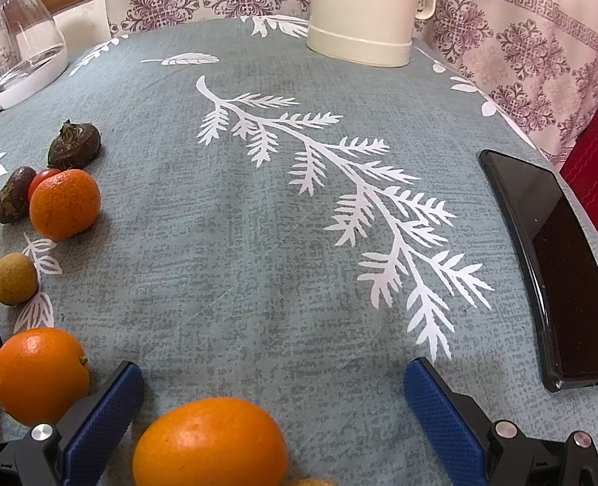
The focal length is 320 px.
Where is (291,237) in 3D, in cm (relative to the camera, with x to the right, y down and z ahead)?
(-0.3, -0.2, 14.3)

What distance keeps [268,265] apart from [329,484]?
8.8 cm

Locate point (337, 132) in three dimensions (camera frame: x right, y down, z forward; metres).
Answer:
(0.026, -0.074, 0.203)

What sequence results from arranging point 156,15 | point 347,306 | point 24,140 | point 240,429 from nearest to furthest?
point 240,429, point 347,306, point 24,140, point 156,15

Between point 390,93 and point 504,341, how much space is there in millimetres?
222

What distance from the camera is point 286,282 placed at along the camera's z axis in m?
0.13

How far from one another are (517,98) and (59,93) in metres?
0.84

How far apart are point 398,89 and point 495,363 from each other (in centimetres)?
24.4

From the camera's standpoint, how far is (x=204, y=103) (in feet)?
0.72

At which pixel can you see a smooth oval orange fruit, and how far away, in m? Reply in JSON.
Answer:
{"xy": [209, 459], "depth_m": 0.061}

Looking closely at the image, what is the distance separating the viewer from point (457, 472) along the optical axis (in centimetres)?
6.1

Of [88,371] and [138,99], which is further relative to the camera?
[138,99]

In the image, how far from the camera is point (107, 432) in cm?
6.8

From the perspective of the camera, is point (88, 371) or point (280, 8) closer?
point (88, 371)

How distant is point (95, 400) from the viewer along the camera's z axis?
71 mm

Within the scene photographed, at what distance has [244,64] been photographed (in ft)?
0.90

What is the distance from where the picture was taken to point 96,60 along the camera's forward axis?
1.103 feet

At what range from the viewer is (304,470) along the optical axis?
3.34 inches

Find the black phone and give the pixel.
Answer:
(557, 273)
